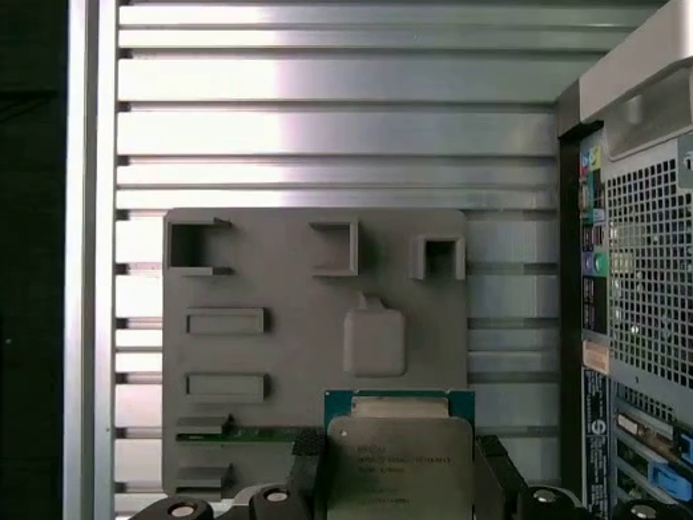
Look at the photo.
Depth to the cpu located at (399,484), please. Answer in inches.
The camera is 6.0 in from the cpu located at (399,484).
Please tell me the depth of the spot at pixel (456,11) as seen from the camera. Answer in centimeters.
38.4 cm, roughly.
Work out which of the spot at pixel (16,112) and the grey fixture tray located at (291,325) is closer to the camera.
The grey fixture tray located at (291,325), it seems.
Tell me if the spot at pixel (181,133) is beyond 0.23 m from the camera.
Yes
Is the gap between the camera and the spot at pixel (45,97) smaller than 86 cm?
No
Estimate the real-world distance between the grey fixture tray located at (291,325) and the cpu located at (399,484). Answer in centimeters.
Somewhere around 23.6 cm.
